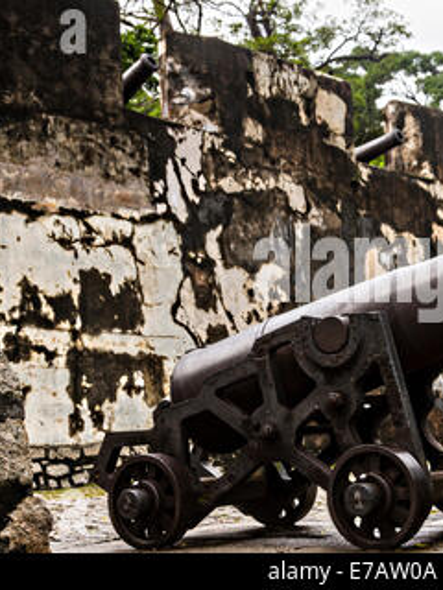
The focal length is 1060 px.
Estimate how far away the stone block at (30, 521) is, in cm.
238.9
